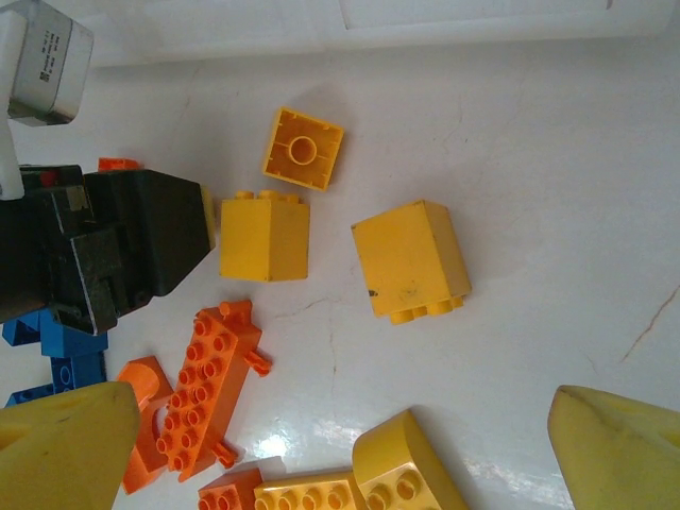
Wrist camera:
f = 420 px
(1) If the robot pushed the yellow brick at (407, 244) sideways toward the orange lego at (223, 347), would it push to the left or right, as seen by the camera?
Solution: Left.
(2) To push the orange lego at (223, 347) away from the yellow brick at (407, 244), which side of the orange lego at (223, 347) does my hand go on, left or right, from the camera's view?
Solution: Right.
